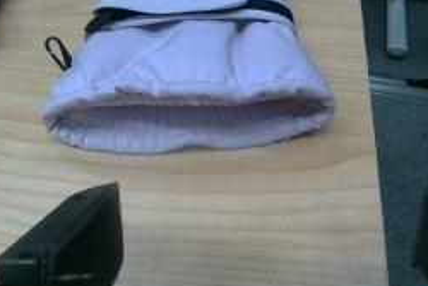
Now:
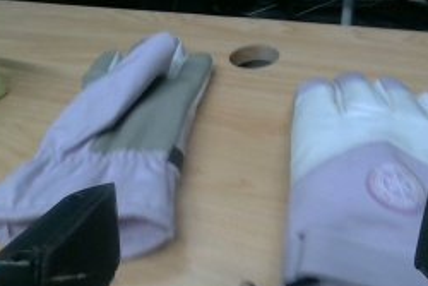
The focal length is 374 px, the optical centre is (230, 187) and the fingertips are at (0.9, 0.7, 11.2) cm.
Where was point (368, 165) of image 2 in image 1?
out of view
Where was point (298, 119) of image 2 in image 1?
out of view
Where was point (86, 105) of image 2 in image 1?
out of view
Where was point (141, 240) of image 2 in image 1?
out of view
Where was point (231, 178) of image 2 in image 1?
[56, 4]
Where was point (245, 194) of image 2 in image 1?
[69, 12]
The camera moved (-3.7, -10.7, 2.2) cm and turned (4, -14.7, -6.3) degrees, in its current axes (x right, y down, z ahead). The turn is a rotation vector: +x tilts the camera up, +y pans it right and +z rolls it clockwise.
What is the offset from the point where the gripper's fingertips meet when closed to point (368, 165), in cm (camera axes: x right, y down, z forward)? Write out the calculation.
In image 1: out of view, so can't triangulate
Estimated depth ≈ 19.5 cm
Right of the camera = (x - centre x) * depth / focal length = (368 - 230) * 19.5 / 374 = 7.2 cm
Down from the camera = (y - centre y) * depth / focal length = (165 - 187) * 19.5 / 374 = -1.1 cm
Offset = (right, down, depth) - fingertips = (7.2, -1.1, 19.5) - (0.9, 0.7, 11.2) = (6.3, -1.8, 8.3) cm
Between the fingers? no
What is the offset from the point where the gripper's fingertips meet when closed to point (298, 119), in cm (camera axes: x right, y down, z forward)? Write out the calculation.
In image 1: out of view, so can't triangulate
Estimated depth ≈ 24.7 cm
Right of the camera = (x - centre x) * depth / focal length = (298 - 230) * 24.7 / 374 = 4.5 cm
Down from the camera = (y - centre y) * depth / focal length = (119 - 187) * 24.7 / 374 = -4.5 cm
Offset = (right, down, depth) - fingertips = (4.5, -4.5, 24.7) - (0.9, 0.7, 11.2) = (3.6, -5.2, 13.5) cm
Between the fingers? no
